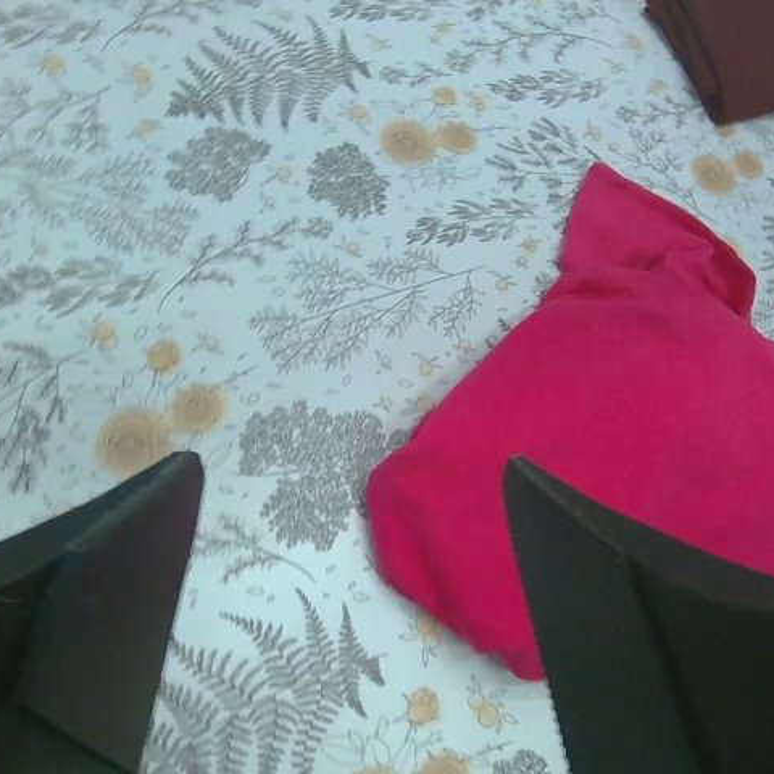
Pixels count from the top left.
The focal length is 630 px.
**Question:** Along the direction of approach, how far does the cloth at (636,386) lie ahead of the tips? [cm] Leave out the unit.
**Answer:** 16.2

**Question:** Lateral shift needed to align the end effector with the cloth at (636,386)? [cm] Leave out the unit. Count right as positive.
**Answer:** +16.9

